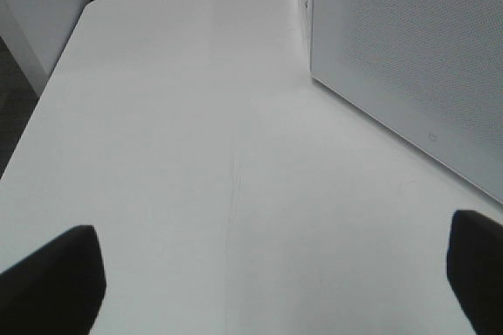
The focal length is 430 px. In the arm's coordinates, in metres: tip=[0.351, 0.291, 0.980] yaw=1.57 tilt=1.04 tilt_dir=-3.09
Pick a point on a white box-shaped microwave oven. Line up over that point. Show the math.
White box-shaped microwave oven: at (439, 42)
Where the gripper would land: below the image
Gap right in the image ≈ 0.132 m
Gap up in the image ≈ 0.251 m
Image right, in the arm's axes = (cos(yaw), sin(yaw)) = (cos(1.57), sin(1.57)) = (0.001, 1.000)
Image up, in the arm's axes = (-sin(yaw), cos(yaw)) = (-1.000, 0.001)
Move = gap right × image right + gap up × image up = 0.132 × (0.001, 1.000) + 0.251 × (-1.000, 0.001) = (-0.251, 0.132) m
New position = tip + move = (0.351, 0.291) + (-0.251, 0.132) = (0.100, 0.423) m
Length of the move = √((-0.251)² + 0.132²) = 0.284 m
Lined up before moving (within 0.02 m)? 0.284 ≥ 0.02, so no
